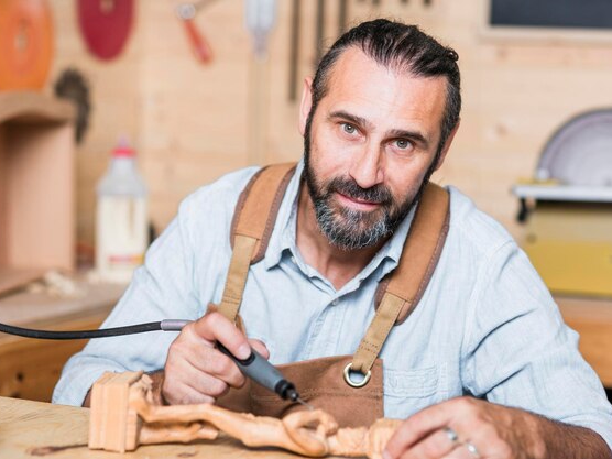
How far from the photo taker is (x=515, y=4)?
2788 mm

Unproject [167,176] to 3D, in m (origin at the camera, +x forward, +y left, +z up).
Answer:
(3.00, 0.43, 0.17)

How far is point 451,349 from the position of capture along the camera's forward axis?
1.55 metres

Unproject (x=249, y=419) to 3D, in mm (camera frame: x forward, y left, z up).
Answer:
(1035, 61, -205)

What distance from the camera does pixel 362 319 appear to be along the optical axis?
5.10ft

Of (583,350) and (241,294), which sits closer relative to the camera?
(241,294)

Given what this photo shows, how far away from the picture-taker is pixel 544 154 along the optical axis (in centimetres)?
275

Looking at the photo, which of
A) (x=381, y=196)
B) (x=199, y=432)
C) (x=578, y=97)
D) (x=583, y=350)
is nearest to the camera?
(x=199, y=432)

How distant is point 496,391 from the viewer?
1493mm

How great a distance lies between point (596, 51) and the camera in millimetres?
2758

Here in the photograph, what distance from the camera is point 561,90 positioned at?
2.78m

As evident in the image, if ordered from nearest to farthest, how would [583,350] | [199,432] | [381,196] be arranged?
[199,432], [381,196], [583,350]

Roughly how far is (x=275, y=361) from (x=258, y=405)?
0.13 metres

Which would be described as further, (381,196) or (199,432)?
(381,196)

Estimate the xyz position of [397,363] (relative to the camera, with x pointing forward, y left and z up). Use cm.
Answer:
(154, -15, -21)

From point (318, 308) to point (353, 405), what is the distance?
0.57 feet

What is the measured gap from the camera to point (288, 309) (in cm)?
158

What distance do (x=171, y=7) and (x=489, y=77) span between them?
981 millimetres

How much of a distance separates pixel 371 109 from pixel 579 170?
137cm

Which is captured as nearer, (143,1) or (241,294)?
(241,294)

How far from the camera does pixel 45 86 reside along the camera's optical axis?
9.58 ft

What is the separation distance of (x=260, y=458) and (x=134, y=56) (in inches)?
82.7

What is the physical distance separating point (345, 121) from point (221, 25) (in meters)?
1.58
